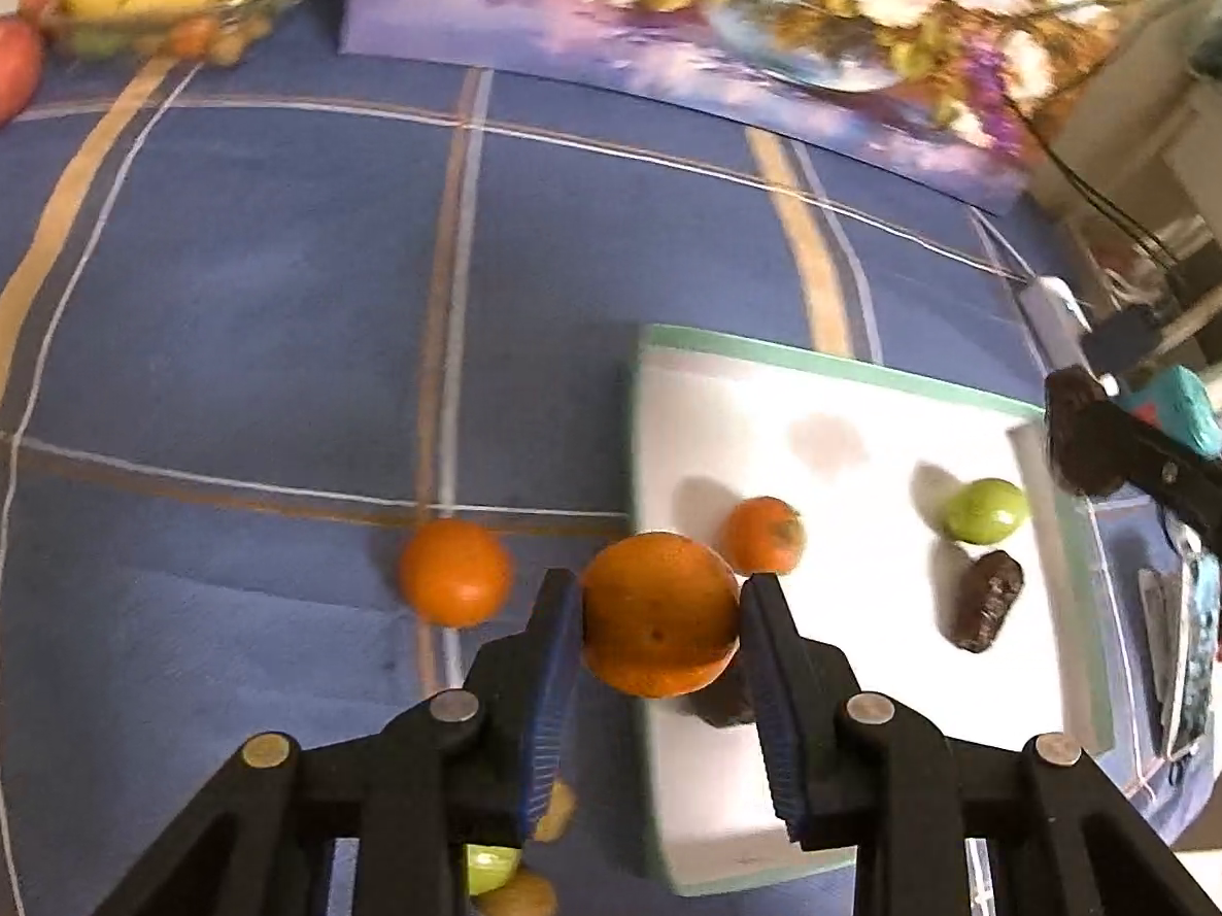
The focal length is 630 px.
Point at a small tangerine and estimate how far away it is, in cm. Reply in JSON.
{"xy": [766, 536], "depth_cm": 24.0}
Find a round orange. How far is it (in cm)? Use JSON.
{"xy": [659, 629], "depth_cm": 11.0}
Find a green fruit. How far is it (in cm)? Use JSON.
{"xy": [489, 868], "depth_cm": 15.1}
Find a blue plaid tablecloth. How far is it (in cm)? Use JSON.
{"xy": [230, 314], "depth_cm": 22.5}
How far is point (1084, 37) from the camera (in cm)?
36.7
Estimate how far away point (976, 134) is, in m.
0.447
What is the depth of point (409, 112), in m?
0.310
